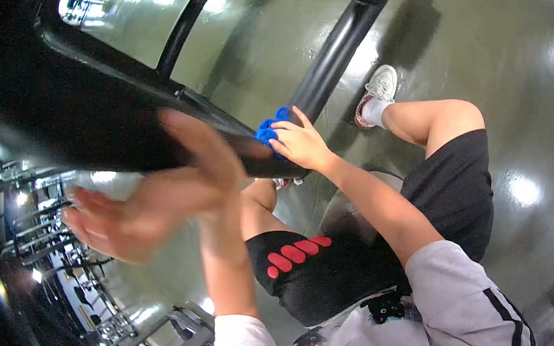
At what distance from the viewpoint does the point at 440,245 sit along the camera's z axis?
0.581 feet

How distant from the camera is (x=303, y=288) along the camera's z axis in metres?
0.350

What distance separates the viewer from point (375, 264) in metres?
0.327

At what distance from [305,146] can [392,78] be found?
17.70 inches

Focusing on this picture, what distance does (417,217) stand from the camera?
0.226 meters

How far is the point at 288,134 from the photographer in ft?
1.405

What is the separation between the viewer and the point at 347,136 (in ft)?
2.399

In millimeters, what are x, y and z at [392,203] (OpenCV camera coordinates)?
(158, 42, 259)

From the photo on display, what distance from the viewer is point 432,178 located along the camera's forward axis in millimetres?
287

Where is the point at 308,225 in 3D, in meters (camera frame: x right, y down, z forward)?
(0.124, 0.212, 0.831)

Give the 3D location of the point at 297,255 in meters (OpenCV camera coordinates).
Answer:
(0.034, 0.152, 0.370)

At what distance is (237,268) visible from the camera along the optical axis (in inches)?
8.84

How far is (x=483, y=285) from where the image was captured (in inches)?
4.28
